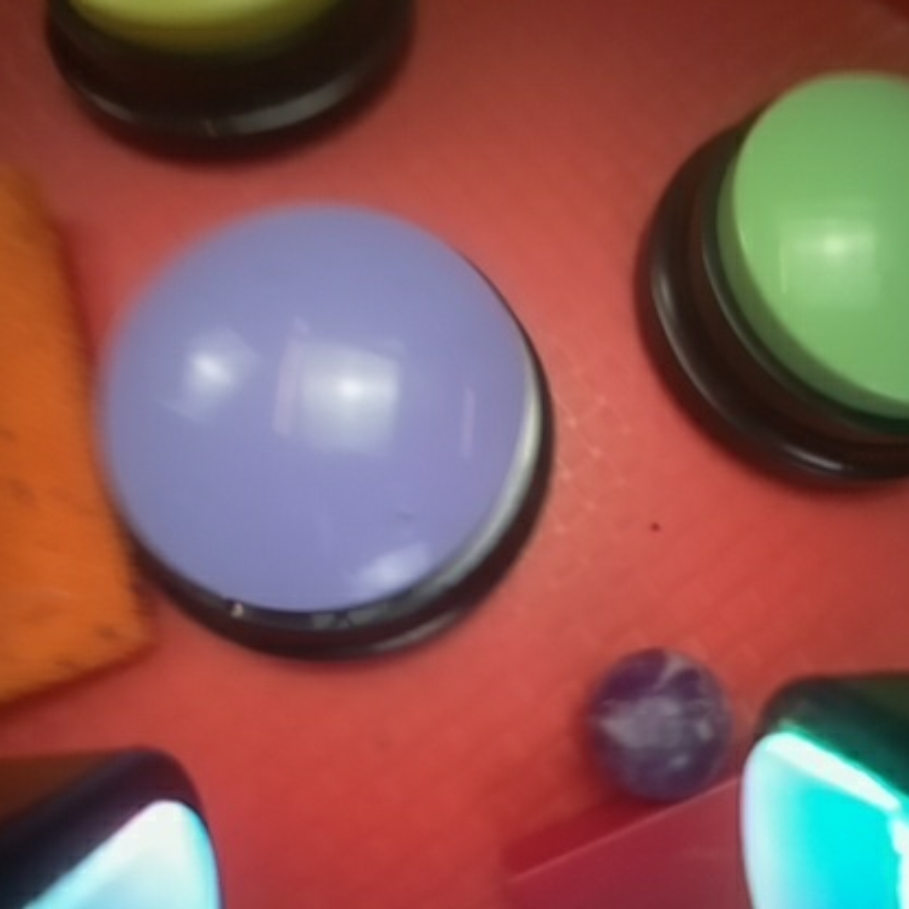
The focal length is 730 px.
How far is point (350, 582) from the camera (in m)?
0.111
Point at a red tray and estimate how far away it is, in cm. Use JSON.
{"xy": [372, 787], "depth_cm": 13.7}
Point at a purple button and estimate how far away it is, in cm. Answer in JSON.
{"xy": [328, 400], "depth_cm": 11.3}
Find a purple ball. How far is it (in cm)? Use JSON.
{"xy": [659, 710], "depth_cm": 12.1}
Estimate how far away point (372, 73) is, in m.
0.156
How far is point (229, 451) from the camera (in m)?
0.111
